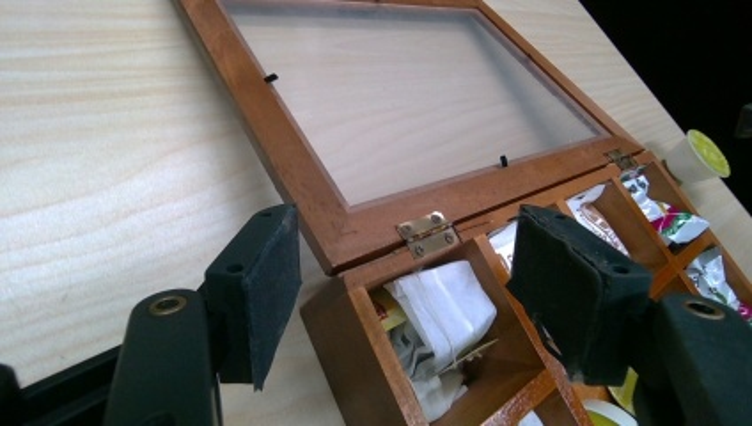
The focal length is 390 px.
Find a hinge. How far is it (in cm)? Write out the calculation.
Pixel: (426, 233)
Edge pixels: (421, 217), (434, 251)
Span in the image = √((434 − 421)² + (251 − 217)²) = 36 px
Physical span ≈ 1.4 cm
Depth = focal length × physical span / span in the image = 390 × 1.4 / 36 = 15.2 cm
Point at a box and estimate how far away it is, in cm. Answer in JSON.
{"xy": [330, 66], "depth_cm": 24.3}
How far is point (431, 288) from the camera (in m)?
0.147
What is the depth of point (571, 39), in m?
0.436
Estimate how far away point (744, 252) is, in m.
0.376
